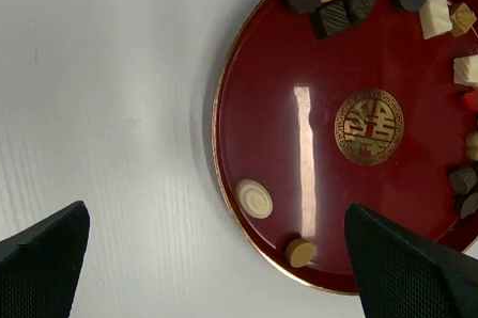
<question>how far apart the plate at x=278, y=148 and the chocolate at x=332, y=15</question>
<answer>11.8 cm or so.</answer>
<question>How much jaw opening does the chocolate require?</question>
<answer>That'd be about 2.6 cm.</answer>
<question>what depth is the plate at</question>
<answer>Approximately 36.3 cm.</answer>
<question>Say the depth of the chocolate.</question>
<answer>34.3 cm.</answer>
